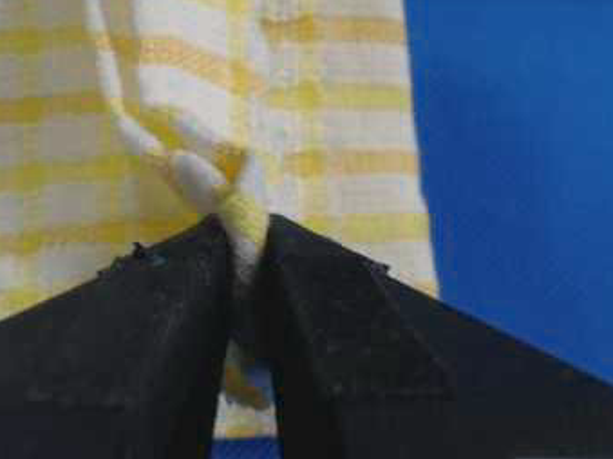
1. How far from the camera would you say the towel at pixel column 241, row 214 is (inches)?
5.5 inches.
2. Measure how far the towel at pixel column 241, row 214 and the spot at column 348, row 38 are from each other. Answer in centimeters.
8.4 centimeters.
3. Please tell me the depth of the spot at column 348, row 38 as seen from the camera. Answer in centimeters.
21.4 centimeters.
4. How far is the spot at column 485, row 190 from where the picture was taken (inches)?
8.8 inches.
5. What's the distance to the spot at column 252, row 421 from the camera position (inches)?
7.6 inches.
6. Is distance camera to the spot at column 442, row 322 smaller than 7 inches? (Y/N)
Y.
